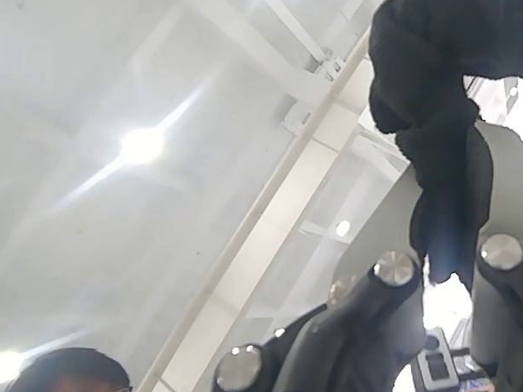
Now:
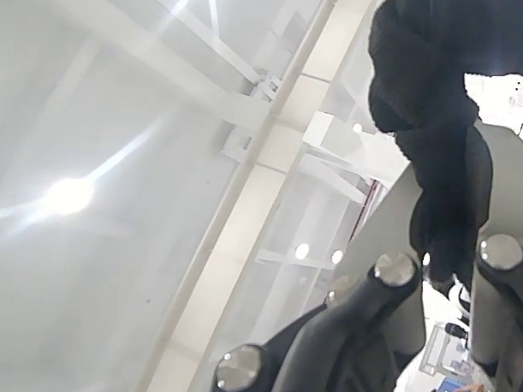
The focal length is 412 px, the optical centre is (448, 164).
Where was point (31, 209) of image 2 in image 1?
[105, 153]
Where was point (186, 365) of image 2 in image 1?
[223, 318]
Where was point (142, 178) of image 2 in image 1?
[207, 139]
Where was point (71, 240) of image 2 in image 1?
[137, 188]
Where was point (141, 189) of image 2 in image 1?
[205, 149]
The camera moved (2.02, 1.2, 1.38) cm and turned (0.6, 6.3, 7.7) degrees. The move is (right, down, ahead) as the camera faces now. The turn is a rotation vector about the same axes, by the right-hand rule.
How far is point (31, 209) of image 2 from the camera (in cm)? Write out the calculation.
Match in image 1: (105, 153)
Lens distortion: too large to triangulate
Depth ≈ 332.2 cm
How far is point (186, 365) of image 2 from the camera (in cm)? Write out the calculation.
Match in image 1: (223, 318)
Lens distortion: too large to triangulate
Depth ≈ 455.0 cm
